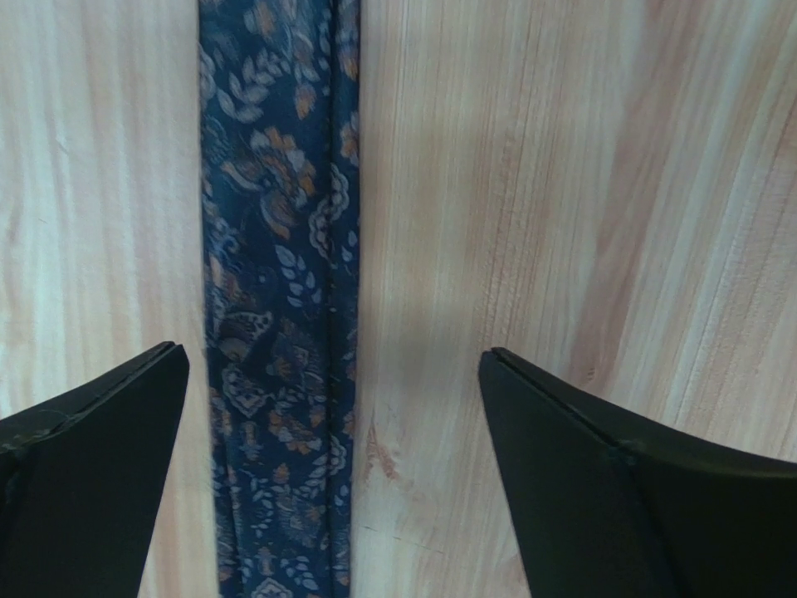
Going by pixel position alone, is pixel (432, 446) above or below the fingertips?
below
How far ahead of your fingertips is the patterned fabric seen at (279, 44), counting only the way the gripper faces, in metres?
approx. 0.049 meters
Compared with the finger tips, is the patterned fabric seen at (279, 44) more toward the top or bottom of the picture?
top
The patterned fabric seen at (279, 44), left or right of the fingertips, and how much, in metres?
left by 0.013 meters
